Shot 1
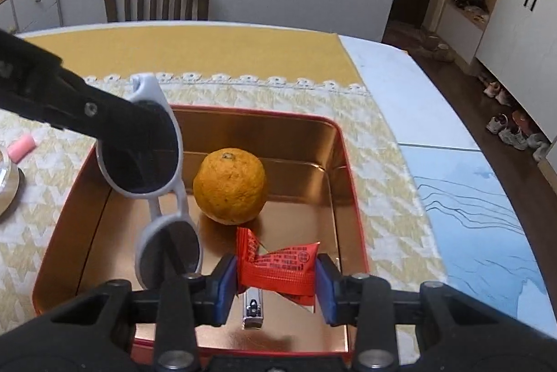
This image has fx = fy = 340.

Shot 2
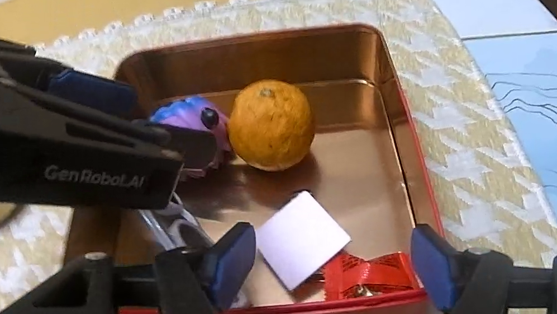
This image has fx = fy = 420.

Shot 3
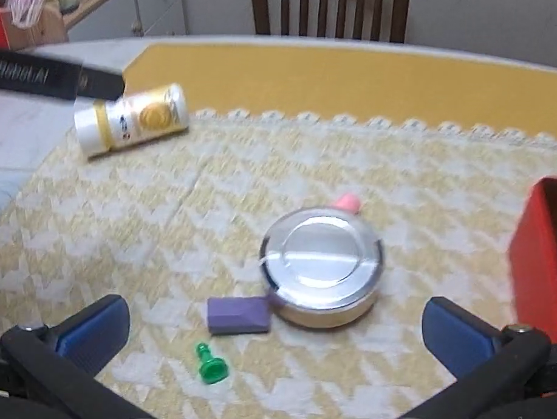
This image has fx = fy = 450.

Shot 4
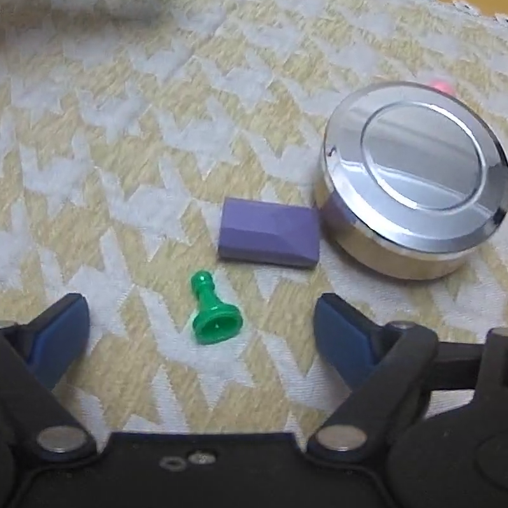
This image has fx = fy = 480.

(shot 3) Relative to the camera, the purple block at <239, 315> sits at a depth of 264 millimetres.
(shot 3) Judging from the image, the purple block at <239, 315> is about 38 millimetres long.
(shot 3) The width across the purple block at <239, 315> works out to 23 millimetres.
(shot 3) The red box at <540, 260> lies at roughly 235 millimetres from the camera.
